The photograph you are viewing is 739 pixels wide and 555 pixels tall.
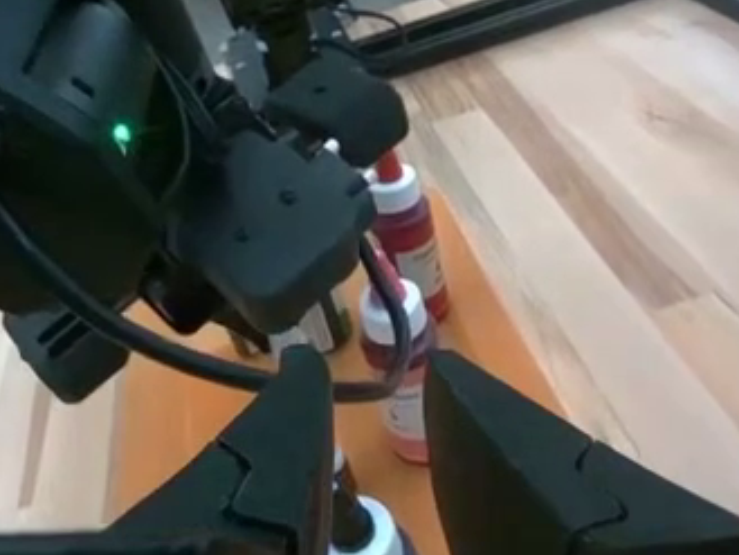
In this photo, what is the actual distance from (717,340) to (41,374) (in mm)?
320

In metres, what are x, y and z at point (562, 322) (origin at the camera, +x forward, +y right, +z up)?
(0.414, 0.106, -0.024)

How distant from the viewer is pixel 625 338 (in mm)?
397

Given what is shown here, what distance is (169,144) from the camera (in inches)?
7.84

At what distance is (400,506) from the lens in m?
0.35

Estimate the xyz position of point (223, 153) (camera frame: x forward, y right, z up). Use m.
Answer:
(0.249, -0.051, 0.043)

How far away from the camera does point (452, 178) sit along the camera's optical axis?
0.55 meters

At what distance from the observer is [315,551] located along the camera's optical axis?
7.5 centimetres

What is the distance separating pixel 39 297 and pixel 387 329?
6.14 inches

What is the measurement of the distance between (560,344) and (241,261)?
234 mm

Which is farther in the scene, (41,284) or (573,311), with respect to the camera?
(573,311)

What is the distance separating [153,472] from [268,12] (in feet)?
1.38

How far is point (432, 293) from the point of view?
1.373ft

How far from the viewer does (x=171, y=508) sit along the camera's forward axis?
2.39 inches

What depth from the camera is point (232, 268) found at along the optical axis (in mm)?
220

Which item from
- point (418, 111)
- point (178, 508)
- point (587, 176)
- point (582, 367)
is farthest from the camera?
point (418, 111)

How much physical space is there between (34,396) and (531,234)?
1.116 feet

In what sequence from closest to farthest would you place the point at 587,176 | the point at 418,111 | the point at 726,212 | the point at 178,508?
the point at 178,508 < the point at 726,212 < the point at 587,176 < the point at 418,111

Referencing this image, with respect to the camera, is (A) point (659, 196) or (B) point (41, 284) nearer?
(B) point (41, 284)

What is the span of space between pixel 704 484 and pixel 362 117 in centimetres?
21.4

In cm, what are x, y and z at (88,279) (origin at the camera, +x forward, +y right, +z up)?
(18.3, -7.3, -0.1)

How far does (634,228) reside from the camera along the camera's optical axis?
1.513ft

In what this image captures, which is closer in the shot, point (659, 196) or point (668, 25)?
point (659, 196)
